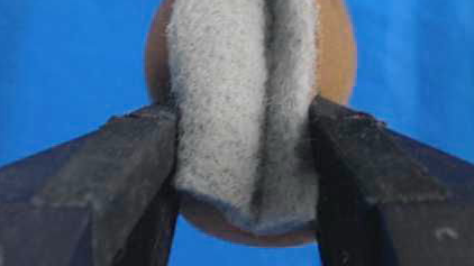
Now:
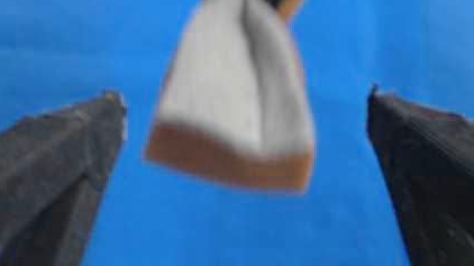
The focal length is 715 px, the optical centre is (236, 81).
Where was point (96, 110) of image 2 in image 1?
on the gripper
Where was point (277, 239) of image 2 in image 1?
hidden
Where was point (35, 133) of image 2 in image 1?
on the gripper
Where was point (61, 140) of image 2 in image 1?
on the gripper
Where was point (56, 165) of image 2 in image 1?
on the gripper
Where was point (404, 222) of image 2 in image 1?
on the gripper
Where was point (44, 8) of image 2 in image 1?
out of view
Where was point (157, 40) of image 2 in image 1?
out of view
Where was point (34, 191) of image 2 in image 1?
on the gripper
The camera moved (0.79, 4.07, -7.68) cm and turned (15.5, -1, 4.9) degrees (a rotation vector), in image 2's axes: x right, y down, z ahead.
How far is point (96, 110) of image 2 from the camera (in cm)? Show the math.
Match in image 1: it moves with the camera, so can't triangulate
Estimated depth: about 14.7 cm
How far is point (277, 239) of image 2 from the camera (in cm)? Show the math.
Match in image 1: hidden, so can't triangulate
Estimated depth: about 34.8 cm
